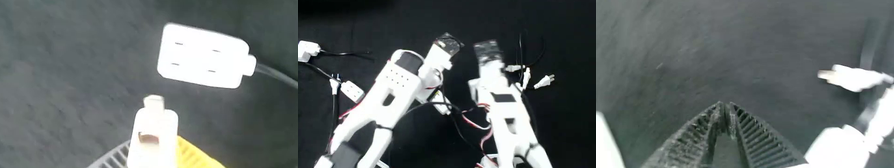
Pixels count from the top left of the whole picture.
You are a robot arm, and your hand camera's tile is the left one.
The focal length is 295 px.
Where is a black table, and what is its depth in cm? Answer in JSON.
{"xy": [52, 44], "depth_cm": 18.9}
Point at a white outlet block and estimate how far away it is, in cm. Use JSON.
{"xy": [202, 65], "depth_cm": 17.2}
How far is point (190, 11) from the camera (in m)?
0.181
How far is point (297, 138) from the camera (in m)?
0.205
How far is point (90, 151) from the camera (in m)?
0.213
